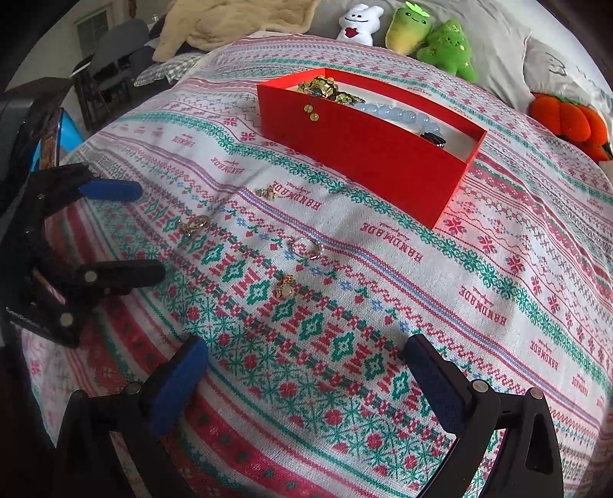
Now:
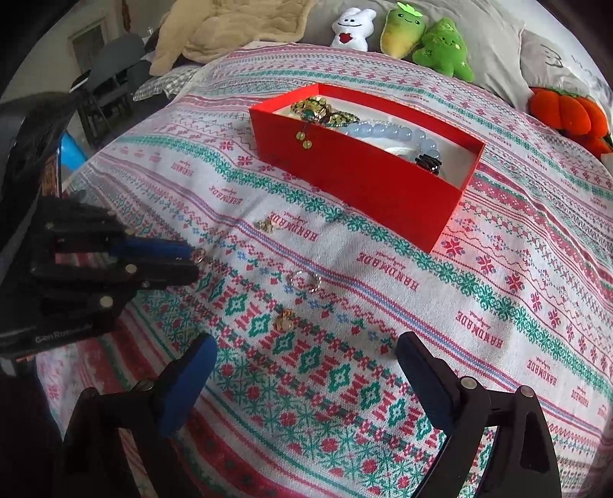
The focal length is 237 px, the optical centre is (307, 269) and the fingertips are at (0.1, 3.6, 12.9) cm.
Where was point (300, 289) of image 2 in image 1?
[301, 255]
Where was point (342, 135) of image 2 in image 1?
[350, 109]
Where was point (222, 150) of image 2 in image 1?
[226, 125]
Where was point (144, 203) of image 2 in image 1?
[144, 174]
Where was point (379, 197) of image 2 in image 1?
[384, 171]
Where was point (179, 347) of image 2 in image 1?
[179, 317]
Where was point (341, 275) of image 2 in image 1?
[345, 243]
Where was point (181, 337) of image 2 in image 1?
[179, 307]
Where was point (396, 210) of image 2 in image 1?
[399, 187]
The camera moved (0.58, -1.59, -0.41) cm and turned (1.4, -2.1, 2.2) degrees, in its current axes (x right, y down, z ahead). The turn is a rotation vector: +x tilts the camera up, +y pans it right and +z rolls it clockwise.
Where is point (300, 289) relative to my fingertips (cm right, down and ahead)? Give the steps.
Match in image 1: (301, 255)
Lens distortion: small
With the camera's turn undone = (301, 255) rotated by (-1.4, 2.1, -2.2) degrees = (309, 261)
Disparity in y = 261 - 289 = -28 px
Pixels from centre = 261 - 269 = -8 px
Depth = (focal length * move down - pixels from centre * move ahead) / disparity = (237 * (-1.59) - (-8) * (-0.41)) / (-28) = (-376.83 - 3.28) / (-28) = -380.11 / (-28) = 13.6 cm
Right of the camera = (x - centre x) * depth / focal length = (300 - 307) * 13.6 / 237 = -0.4 cm
Down from the camera = (y - centre y) * depth / focal length = (289 - 269) * 13.6 / 237 = 1.1 cm
Offset = (right, down, depth) - fingertips = (-0.4, 1.1, 13.6) - (0.1, 3.6, 12.9) = (-0.5, -2.5, 0.7) cm
Between the fingers? no
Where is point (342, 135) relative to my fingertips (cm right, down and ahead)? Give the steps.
Match in image 1: (350, 109)
Lens distortion: too large to triangulate
Estimated depth ~ 12.6 cm
Right of the camera ~ 2.1 cm
Down from the camera ~ -8.1 cm
Offset = (right, down, depth) - fingertips = (2.1, -8.1, 12.6) - (0.1, 3.6, 12.9) = (2.0, -11.7, -0.3) cm
Between the fingers? no
